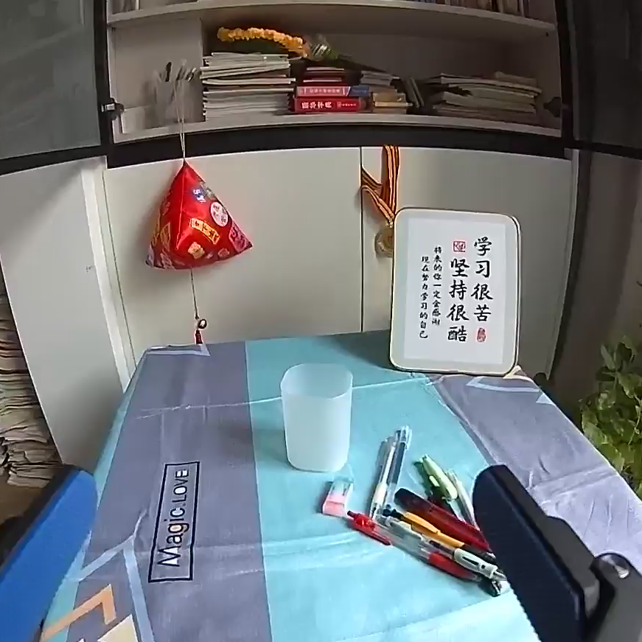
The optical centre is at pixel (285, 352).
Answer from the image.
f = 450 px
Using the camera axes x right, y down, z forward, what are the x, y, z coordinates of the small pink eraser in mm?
42, 154, 410
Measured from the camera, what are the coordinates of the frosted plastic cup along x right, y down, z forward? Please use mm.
20, 104, 451
